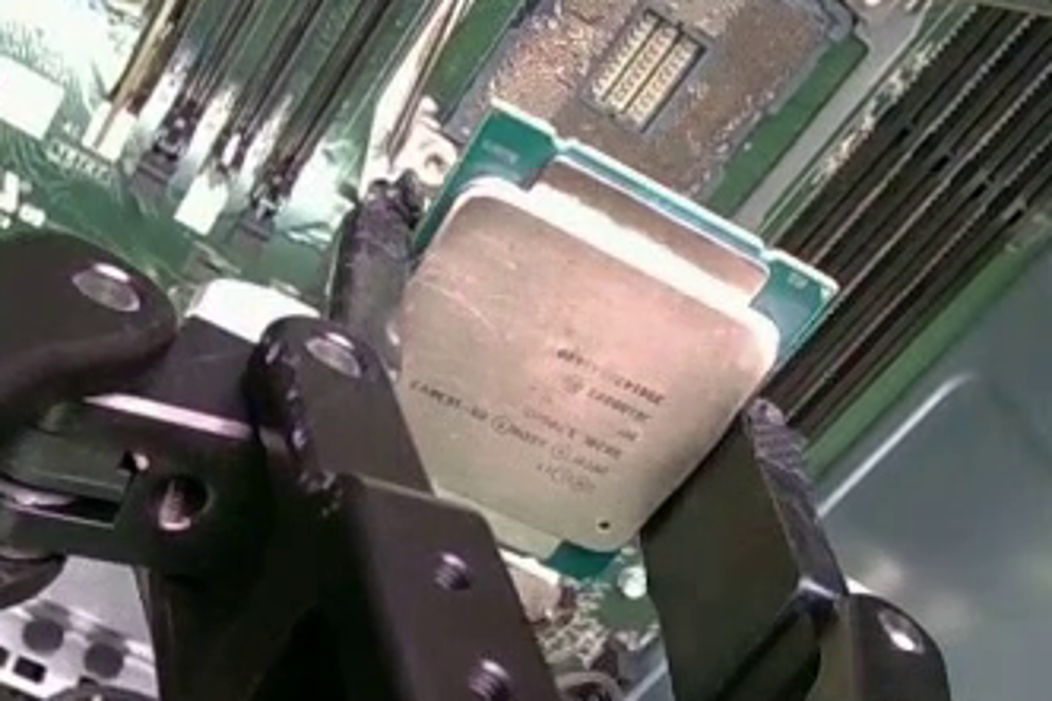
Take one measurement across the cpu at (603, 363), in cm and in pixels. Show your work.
True span ≈ 4.2 cm
Edge pixels: (412, 262), (723, 428)
Apparent span = √((723 − 412)² + (428 − 262)²) = 353 px
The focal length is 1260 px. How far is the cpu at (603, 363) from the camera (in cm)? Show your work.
Depth = focal length × true span ÷ apparent span = 1260 × 4.2 ÷ 353 = 15.0 cm
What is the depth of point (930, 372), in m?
0.268
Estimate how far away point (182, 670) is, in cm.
10.8
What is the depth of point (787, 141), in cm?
23.9
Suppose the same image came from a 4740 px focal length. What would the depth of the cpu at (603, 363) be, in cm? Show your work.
Depth = focal length × true span ÷ apparent span = 4740 × 4.2 ÷ 353 = 56.4 cm
